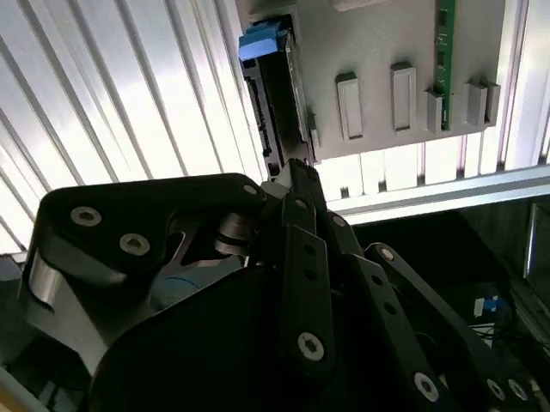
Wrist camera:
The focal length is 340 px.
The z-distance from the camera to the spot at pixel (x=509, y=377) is 9 centimeters.
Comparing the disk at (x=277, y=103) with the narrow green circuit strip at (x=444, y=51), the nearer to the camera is the disk.
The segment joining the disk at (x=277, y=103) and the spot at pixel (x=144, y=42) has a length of 20 centimeters.
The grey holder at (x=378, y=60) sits 29 centimeters from the camera.
